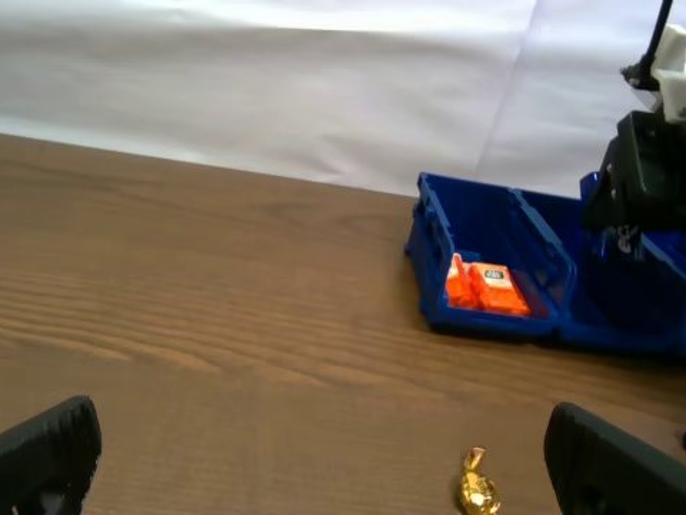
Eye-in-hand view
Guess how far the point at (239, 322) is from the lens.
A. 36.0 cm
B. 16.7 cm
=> A. 36.0 cm
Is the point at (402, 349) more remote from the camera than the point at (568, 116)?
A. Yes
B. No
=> B. No
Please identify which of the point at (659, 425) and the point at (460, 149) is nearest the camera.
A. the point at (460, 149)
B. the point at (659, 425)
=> B. the point at (659, 425)
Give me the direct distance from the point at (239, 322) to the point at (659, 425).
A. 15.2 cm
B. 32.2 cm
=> B. 32.2 cm
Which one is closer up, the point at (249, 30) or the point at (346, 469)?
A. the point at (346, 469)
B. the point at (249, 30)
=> A. the point at (346, 469)
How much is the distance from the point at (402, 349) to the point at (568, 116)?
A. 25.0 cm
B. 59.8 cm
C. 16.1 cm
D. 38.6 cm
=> D. 38.6 cm
